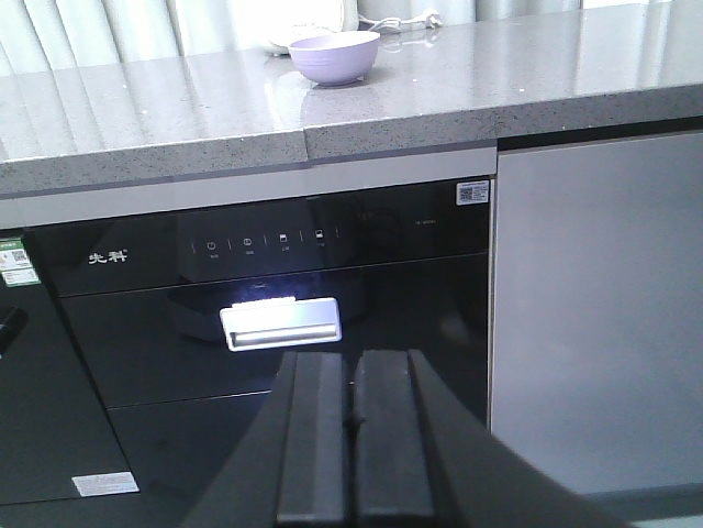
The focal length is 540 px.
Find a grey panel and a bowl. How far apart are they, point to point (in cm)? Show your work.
Grey panel: pixel (599, 319), depth ≈ 78.0 cm
Bowl: pixel (335, 57), depth ≈ 73.7 cm
Difference across the image ≈ 51.9 cm
Depth difference = 78.0 − 73.7 = 4.3 cm
Distance = √(difference across the image² + depth difference²) = √(51.9² + 4.3²) = 52.1 cm
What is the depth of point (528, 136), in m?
0.649
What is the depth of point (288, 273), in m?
0.732
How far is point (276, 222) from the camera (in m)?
0.696
